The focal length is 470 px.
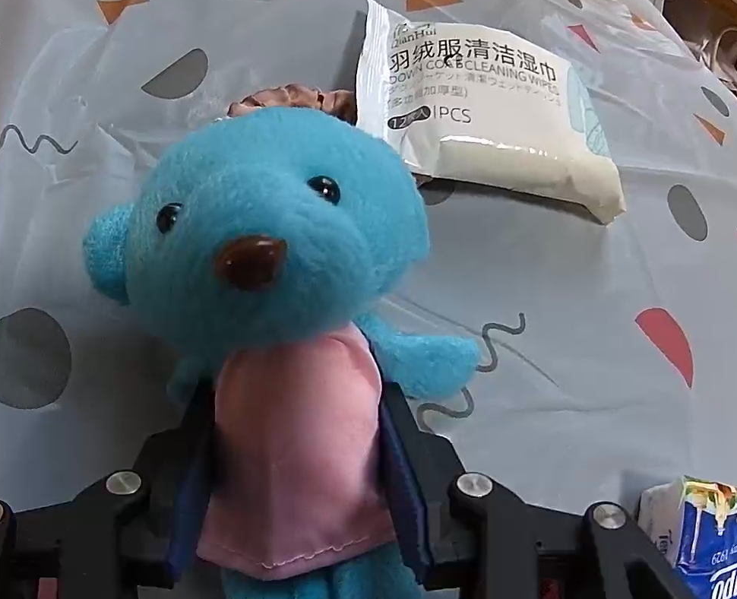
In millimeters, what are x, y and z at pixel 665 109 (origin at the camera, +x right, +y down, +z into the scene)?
(196, -114, 237)

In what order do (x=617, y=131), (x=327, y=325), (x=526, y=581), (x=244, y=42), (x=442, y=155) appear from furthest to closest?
(x=617, y=131) → (x=244, y=42) → (x=442, y=155) → (x=327, y=325) → (x=526, y=581)

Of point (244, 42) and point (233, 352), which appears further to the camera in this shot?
point (244, 42)

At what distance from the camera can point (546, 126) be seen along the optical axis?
0.151 metres

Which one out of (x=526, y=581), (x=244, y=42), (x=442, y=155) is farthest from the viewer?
(x=244, y=42)

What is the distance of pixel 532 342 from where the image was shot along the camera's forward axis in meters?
0.152

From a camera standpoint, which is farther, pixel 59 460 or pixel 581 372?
pixel 581 372

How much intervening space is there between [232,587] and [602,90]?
0.917ft

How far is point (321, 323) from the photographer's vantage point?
0.085 meters

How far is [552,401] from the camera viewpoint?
0.475ft

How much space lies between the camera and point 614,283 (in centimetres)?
17.0

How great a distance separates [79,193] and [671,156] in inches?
11.38

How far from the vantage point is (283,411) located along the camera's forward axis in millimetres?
90

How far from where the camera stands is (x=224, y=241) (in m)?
0.075

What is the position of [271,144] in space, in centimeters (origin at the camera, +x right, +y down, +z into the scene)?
(-1.9, -3.1, 8.9)

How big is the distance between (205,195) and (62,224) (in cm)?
8.9

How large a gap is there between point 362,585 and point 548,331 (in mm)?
103

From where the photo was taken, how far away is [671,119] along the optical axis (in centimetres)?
23.5

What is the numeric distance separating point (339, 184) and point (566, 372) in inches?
4.21

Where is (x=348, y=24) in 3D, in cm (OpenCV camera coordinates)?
(-0.5, -11.7, 17.5)

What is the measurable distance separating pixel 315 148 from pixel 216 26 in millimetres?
139

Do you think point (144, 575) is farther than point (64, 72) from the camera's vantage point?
No

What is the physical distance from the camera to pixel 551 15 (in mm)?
237
